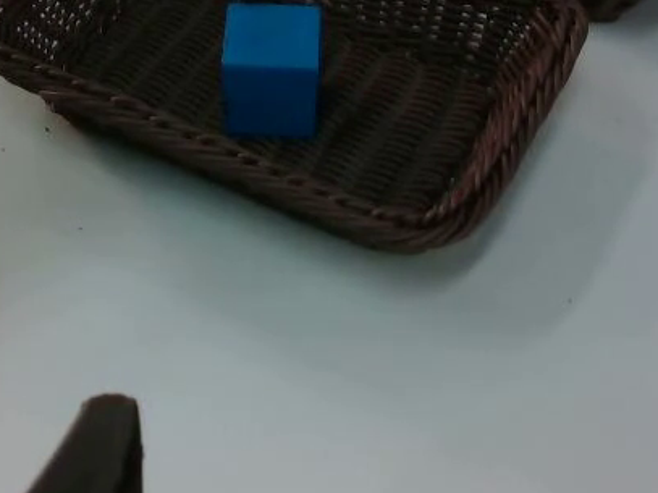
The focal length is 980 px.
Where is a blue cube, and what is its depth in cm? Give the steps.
Position in the image: (272, 70)
Opposite edges: (269, 136), (273, 4)
Size in the image = √((273 − 269)² + (136 − 4)²) = 132 px
True size ≈ 6.9 cm
Depth = focal length × true size ÷ size in the image = 980 × 6.9 ÷ 132 = 51.2 cm
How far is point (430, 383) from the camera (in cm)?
43.7
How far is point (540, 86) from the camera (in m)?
0.47
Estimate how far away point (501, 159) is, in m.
0.44
